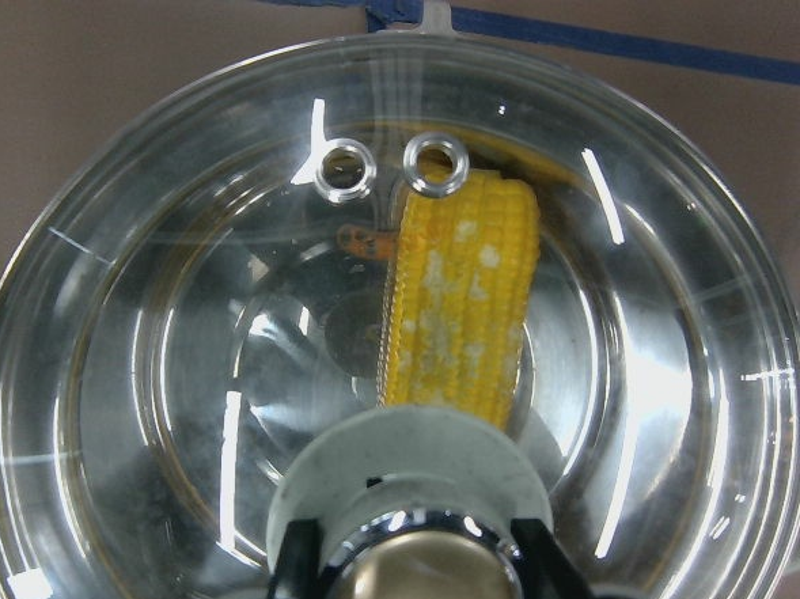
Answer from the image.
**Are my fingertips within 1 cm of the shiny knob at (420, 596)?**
no

